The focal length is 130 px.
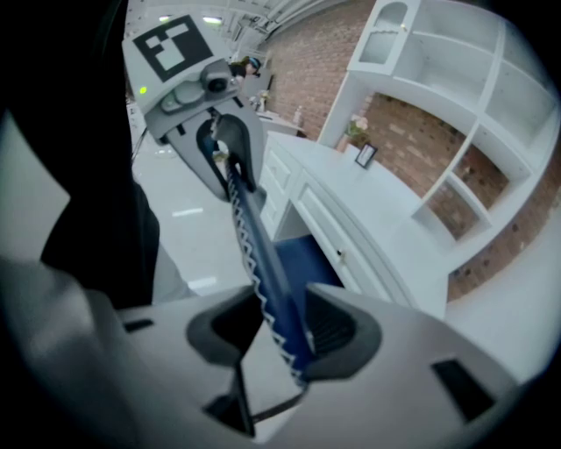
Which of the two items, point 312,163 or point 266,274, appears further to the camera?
point 312,163

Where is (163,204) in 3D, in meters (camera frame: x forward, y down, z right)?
(0.970, -0.149, -1.138)

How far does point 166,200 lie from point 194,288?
91.8 centimetres

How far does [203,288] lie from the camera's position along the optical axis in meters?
0.698

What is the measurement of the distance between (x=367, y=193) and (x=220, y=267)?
37.39 inches

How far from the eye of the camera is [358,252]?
0.311 meters

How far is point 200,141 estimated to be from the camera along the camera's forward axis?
113 mm

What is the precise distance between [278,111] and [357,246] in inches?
91.41

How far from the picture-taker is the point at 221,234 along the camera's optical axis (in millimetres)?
994

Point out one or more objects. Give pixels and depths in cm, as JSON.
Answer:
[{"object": "small framed card", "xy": [365, 154], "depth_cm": 72.8}]

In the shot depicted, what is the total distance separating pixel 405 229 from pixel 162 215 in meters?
1.590

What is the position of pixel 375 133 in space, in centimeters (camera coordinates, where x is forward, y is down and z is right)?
(71.5, -61.1, 63.7)

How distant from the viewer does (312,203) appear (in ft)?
1.443

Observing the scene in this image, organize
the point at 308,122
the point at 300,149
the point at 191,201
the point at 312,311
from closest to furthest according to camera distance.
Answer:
the point at 312,311
the point at 300,149
the point at 191,201
the point at 308,122

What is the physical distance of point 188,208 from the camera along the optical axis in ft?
3.441

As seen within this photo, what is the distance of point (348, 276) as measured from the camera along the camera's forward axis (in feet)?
1.113

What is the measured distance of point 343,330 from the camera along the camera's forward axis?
0.055 metres
